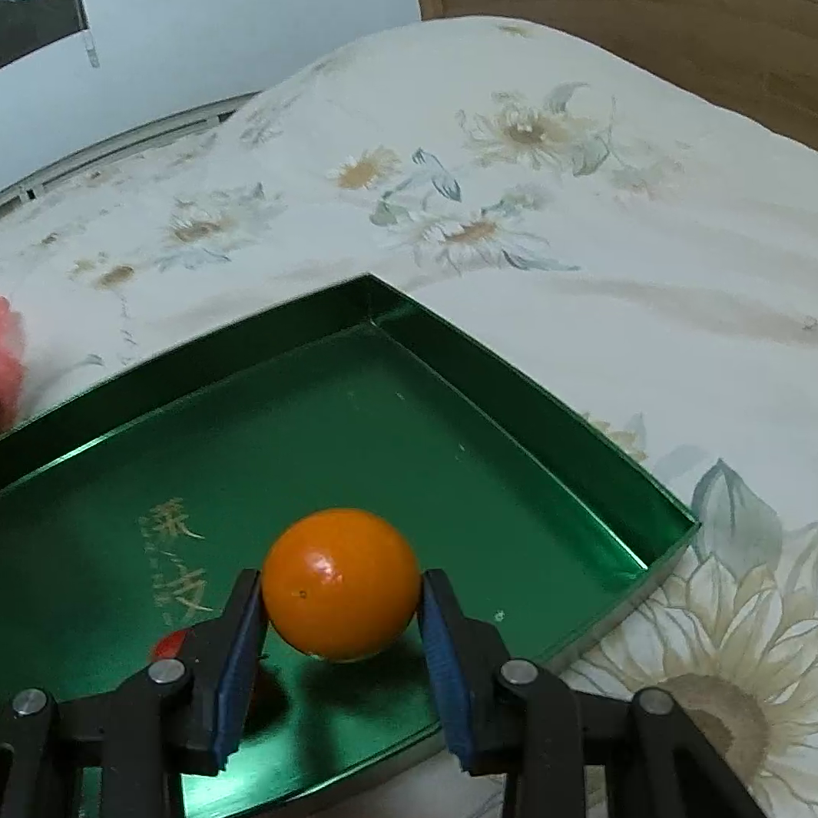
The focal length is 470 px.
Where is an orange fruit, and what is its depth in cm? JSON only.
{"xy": [339, 579], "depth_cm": 10.0}
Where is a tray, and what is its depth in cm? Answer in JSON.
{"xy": [105, 524], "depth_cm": 19.8}
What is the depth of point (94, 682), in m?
0.143
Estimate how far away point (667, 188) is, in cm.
29.3
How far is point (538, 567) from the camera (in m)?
0.153
